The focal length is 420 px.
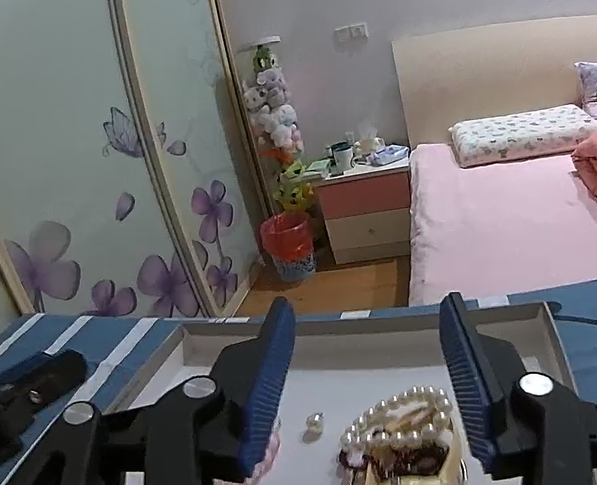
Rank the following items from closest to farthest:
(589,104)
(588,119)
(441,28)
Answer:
1. (588,119)
2. (589,104)
3. (441,28)

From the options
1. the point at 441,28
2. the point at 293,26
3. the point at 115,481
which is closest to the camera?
the point at 115,481

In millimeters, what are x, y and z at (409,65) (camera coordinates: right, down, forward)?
(535, -873, 1901)

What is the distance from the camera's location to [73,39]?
3.817 ft

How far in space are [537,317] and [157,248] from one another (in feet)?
4.858

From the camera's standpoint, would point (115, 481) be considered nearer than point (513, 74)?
Yes

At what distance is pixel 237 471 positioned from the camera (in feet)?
0.242

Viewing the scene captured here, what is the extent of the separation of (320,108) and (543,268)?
1.590 meters

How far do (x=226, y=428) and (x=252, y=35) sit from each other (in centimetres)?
234.8

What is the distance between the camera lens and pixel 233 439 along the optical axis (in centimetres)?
7.7

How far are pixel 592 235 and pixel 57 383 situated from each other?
3.757 feet

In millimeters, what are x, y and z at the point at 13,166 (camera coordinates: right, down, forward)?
(-806, -180, 966)

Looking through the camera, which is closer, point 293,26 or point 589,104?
point 589,104

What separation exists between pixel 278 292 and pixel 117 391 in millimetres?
1696

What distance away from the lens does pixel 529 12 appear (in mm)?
1649

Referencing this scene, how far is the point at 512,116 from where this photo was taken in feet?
5.795

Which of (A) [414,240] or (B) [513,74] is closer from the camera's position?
(A) [414,240]

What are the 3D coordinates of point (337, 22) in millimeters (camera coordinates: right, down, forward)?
(172, -1130, 1962)

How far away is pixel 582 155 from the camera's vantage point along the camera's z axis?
1164 millimetres

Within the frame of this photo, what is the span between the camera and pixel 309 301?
1918 millimetres

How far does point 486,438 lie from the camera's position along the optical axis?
7.0 cm

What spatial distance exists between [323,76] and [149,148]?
103.8cm

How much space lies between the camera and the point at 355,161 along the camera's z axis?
6.626ft
